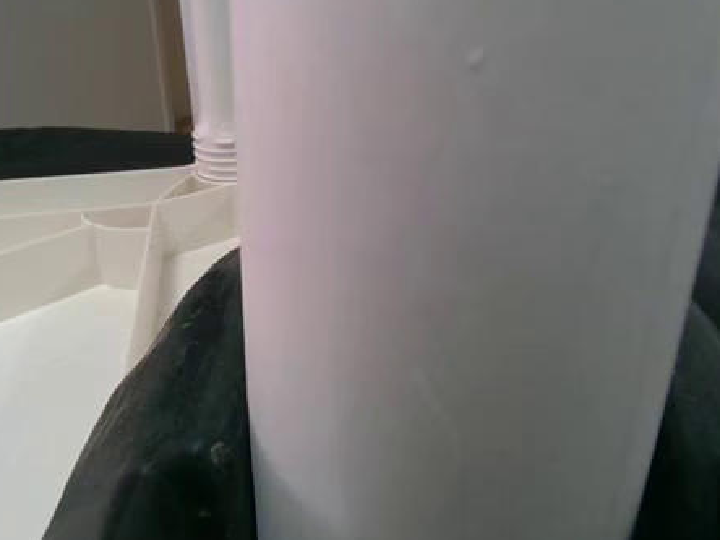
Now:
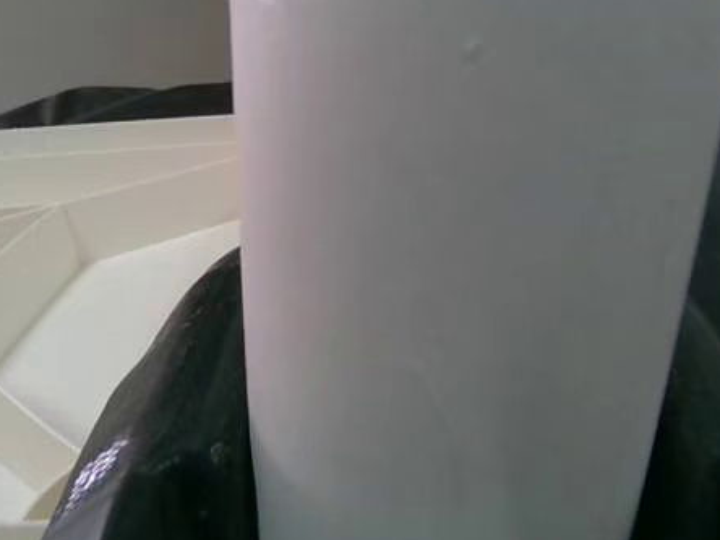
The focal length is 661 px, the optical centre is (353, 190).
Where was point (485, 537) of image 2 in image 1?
out of view
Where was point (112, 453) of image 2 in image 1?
on the gripper
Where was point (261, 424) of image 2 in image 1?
moved
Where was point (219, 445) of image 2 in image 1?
on the gripper
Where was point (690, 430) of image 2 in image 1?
on the gripper
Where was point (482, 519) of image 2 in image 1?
out of view
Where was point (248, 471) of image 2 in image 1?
on the gripper
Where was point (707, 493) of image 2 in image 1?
on the gripper
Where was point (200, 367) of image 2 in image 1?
on the gripper
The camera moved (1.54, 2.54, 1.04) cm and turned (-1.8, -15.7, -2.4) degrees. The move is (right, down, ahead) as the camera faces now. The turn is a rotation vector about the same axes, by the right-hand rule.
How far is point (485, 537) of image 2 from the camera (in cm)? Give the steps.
Same point in image 1: out of view, so can't triangulate
Estimated depth: about 5.7 cm
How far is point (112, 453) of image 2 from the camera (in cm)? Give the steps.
Same point in image 1: it moves with the camera, so can't triangulate
Estimated depth: about 5.7 cm
